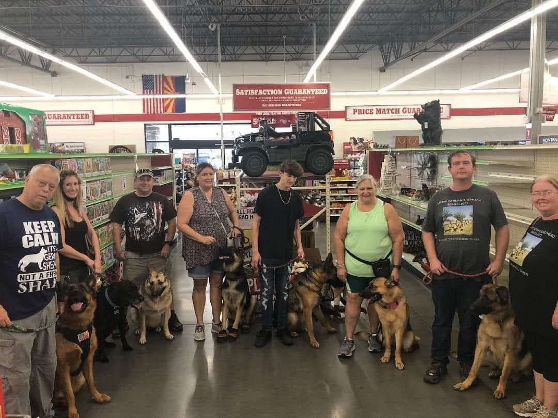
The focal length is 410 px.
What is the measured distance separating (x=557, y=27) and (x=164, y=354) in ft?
57.1

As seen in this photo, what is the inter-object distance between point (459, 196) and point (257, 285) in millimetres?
2599

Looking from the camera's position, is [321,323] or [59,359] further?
[321,323]

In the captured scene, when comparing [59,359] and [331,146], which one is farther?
[331,146]

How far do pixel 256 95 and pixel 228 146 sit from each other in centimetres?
962

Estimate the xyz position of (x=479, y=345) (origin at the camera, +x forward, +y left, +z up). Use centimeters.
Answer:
(307, -151, -103)

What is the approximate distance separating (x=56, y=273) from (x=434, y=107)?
5.60 metres

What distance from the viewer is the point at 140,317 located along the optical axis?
13.8 feet

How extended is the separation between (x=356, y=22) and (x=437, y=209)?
12744 millimetres

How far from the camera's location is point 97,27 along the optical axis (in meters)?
14.2

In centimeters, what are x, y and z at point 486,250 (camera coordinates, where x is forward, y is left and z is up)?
(308, -157, -31)

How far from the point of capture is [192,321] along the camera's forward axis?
4.80 m

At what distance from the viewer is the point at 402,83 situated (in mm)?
17250

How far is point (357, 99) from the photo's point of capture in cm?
1703

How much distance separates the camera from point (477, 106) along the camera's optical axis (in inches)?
670

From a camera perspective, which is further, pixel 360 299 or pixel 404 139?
pixel 404 139

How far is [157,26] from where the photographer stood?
13812 mm

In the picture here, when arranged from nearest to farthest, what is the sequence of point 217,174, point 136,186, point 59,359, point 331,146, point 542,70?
point 59,359, point 136,186, point 542,70, point 331,146, point 217,174

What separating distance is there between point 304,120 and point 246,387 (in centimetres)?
528

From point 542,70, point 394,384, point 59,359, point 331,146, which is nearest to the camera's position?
point 59,359

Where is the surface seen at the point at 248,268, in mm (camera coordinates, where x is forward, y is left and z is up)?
(5020, 379, -729)

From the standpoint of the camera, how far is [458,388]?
3.15 metres

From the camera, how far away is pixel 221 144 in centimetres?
1196
